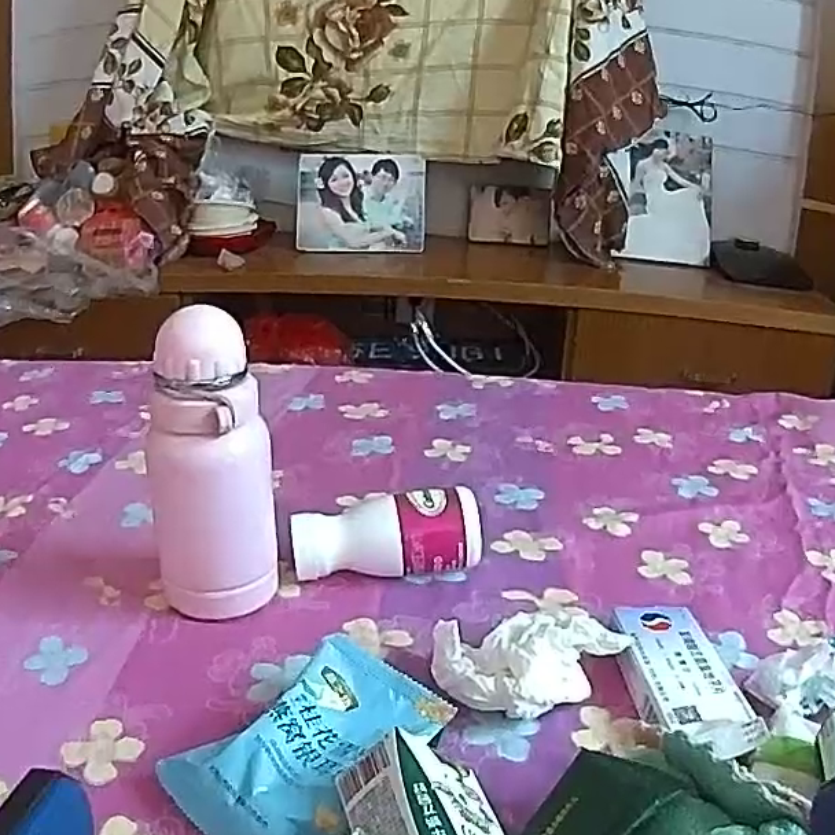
If the small white bottle @ column 396, row 532 and the pink bottle @ column 206, row 445 traded places, would the small white bottle @ column 396, row 532 then be on the left or right of the pink bottle @ column 206, row 445 in the photo? -> left
If the pink bottle @ column 206, row 445 is towed to the left on screen, is it being pulled toward the small white bottle @ column 396, row 532? -> no
Moving the small white bottle @ column 396, row 532 and the blue packet @ column 258, row 793 only sideways so that one eclipses the other as seen from the camera, which gets eclipsed, the blue packet @ column 258, row 793 or the small white bottle @ column 396, row 532? -> the small white bottle
If y grows downward from the top of the photo, does the small white bottle @ column 396, row 532 have a smaller y than the blue packet @ column 258, row 793? -> yes
